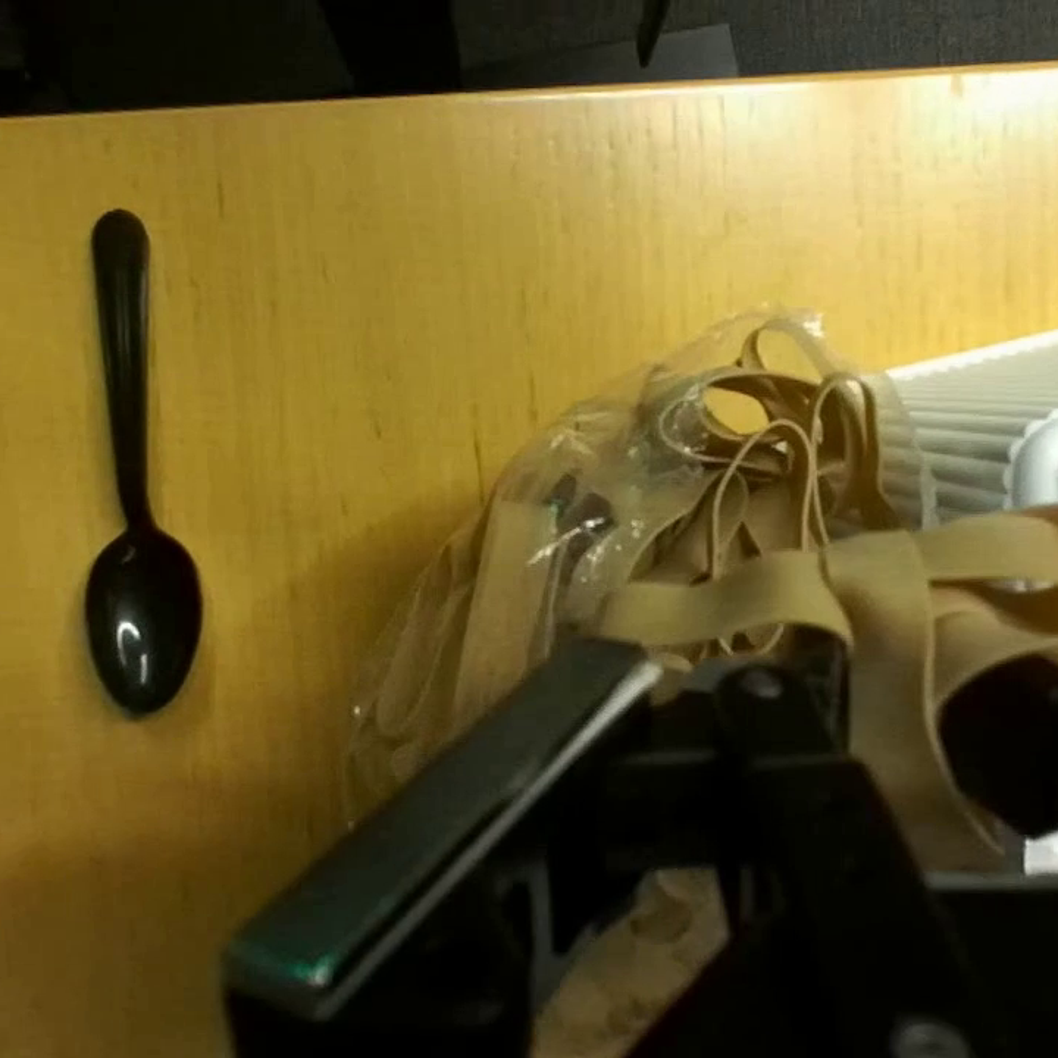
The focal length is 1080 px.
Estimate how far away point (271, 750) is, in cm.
36.9
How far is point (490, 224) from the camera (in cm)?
36.7
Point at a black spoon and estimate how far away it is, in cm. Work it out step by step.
Location: (144, 582)
Edges: (144, 227), (144, 714)
Apparent size = 714 - 227 = 487 px
Physical size ≈ 15.8 cm
Distance from the camera = focal length × physical size / apparent size = 1080 × 15.8 / 487 = 35.0 cm
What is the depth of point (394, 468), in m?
0.37
